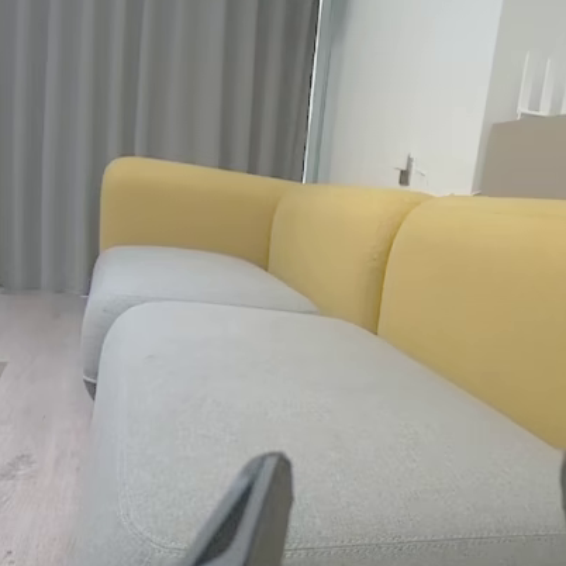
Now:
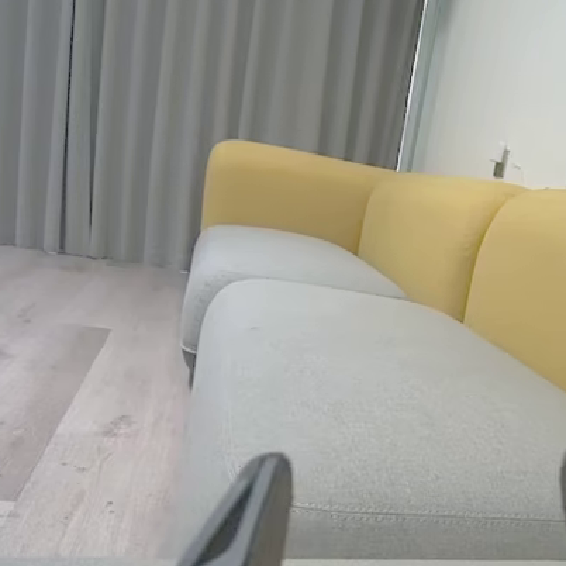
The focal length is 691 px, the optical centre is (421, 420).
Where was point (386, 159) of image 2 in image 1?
[291, 171]
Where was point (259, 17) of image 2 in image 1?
[149, 30]
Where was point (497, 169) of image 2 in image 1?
[403, 177]
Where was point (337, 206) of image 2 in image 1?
[242, 221]
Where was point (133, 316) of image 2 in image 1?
[31, 346]
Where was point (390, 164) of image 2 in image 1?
[295, 176]
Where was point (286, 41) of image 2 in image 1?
[179, 54]
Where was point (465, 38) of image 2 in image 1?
[362, 47]
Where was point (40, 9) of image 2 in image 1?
out of view
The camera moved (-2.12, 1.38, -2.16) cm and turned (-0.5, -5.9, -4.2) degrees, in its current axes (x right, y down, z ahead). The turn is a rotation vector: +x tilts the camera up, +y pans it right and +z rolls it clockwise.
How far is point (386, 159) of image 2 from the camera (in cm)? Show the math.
Match in image 1: (291, 171)
Lens distortion: small
Corrected for the turn = (291, 171) rotated by (0.5, 5.9, 4.2) degrees = (382, 161)
Disparity in x = 382 - 386 = -4 px, too small to triangulate
Depth ≈ 348.2 cm
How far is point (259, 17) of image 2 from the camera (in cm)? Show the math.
Match in image 1: (149, 30)
Lens distortion: too large to triangulate
Depth ≈ 311.0 cm
